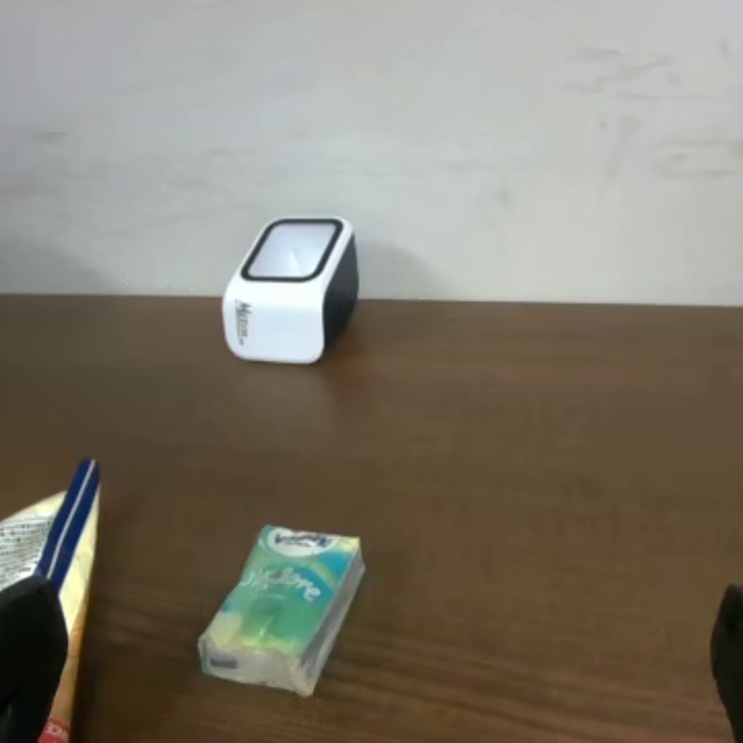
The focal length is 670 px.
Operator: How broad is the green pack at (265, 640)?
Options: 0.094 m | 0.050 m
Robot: 0.050 m
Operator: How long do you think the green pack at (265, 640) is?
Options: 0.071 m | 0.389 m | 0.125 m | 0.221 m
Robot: 0.071 m
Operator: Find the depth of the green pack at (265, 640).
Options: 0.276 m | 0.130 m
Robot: 0.276 m
